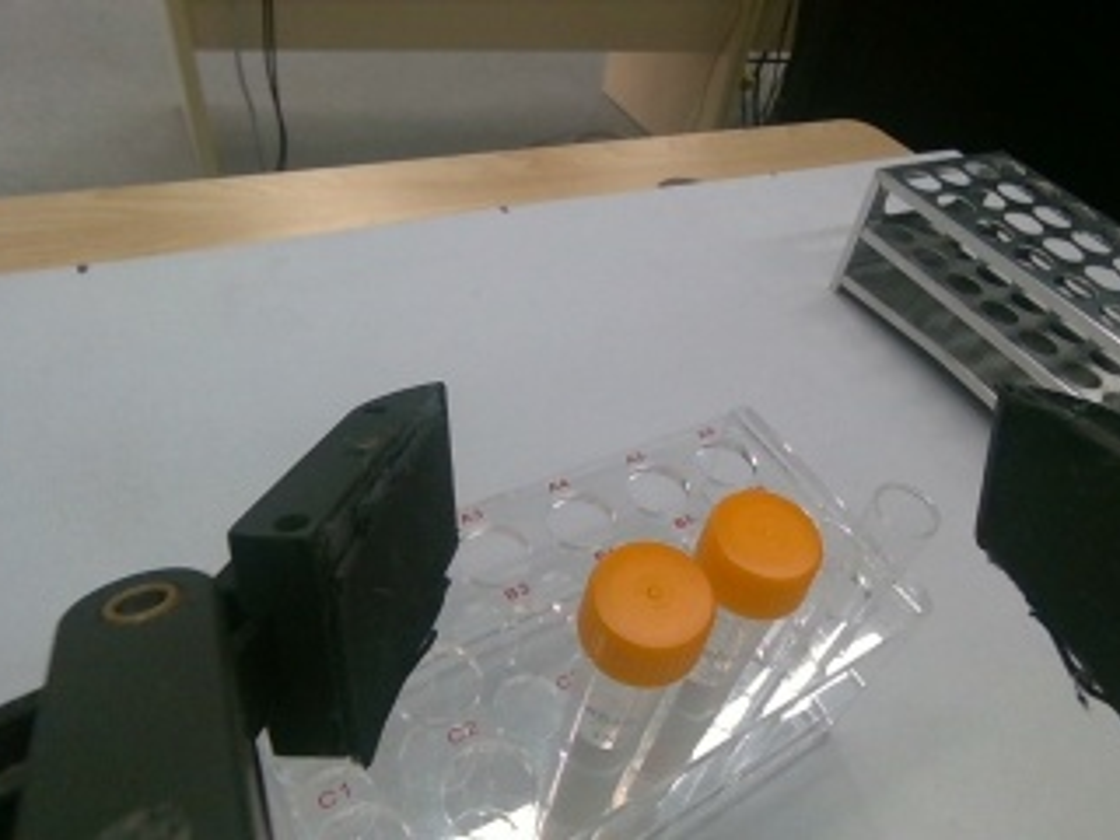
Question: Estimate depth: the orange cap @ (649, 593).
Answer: 0.118 metres

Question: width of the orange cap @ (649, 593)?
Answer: 0.021 metres

